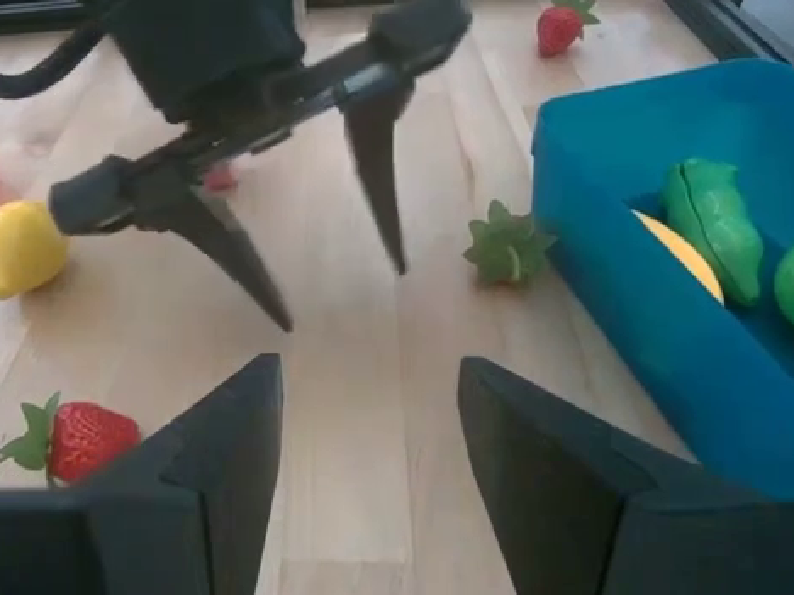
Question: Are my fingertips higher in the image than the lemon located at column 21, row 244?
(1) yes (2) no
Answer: (2)

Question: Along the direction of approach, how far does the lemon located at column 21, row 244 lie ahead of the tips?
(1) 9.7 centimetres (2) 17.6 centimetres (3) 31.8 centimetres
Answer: (2)

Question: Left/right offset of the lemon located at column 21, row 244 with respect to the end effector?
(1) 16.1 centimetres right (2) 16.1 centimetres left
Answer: (2)

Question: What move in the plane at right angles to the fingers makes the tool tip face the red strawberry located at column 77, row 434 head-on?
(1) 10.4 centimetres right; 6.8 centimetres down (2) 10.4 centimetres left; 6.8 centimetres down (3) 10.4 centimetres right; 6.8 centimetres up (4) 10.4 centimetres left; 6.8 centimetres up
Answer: (2)

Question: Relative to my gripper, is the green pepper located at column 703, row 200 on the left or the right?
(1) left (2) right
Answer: (2)

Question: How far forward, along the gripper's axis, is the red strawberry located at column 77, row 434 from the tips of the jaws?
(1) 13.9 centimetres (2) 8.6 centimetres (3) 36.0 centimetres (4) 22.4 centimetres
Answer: (2)

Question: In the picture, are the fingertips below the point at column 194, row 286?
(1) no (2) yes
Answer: (2)

